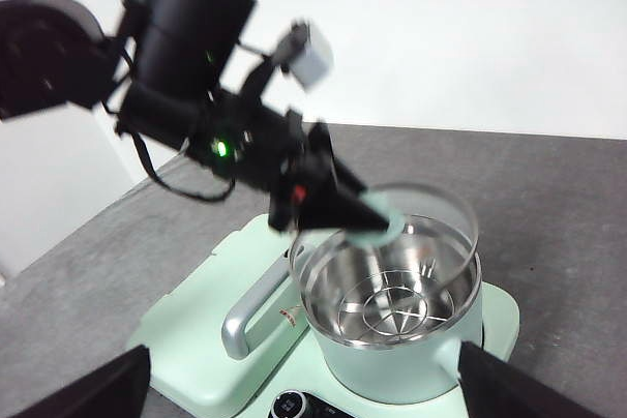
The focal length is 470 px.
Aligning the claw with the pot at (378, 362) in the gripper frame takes 0.057 meters to the right and 0.143 meters down.
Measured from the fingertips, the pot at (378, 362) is 0.254 meters away.
